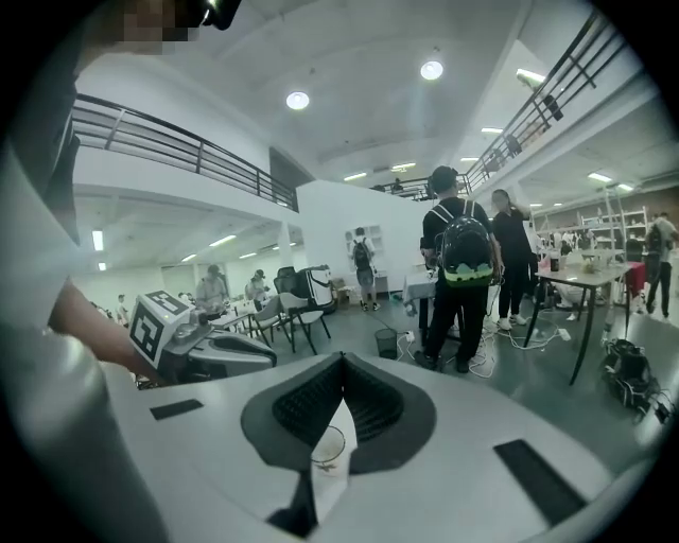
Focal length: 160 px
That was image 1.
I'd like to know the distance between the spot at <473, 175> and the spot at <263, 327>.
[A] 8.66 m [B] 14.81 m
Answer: A
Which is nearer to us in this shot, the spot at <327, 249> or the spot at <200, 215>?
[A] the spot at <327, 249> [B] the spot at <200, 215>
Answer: B
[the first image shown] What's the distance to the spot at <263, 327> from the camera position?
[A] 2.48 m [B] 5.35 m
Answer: A
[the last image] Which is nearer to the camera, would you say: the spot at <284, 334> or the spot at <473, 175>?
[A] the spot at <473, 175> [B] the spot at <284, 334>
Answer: B
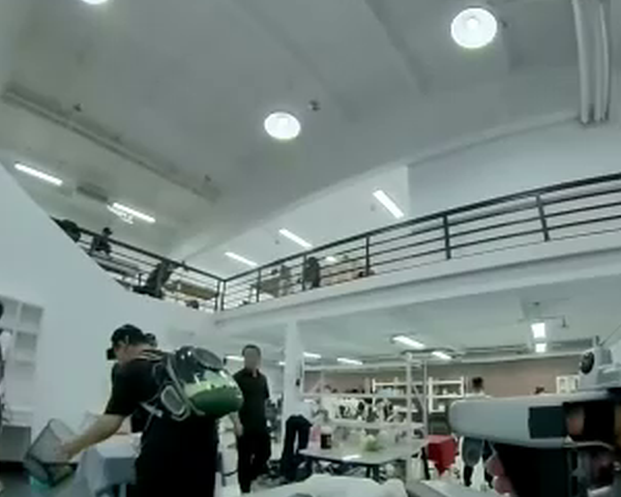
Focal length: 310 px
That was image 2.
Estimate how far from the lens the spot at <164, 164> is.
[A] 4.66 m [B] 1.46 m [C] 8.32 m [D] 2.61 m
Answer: C
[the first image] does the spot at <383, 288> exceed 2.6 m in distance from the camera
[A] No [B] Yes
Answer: B
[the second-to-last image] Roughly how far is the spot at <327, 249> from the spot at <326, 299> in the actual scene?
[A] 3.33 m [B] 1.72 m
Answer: B
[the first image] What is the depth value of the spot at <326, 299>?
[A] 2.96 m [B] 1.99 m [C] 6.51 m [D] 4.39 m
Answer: D
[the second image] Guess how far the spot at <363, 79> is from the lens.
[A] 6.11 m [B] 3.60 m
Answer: A
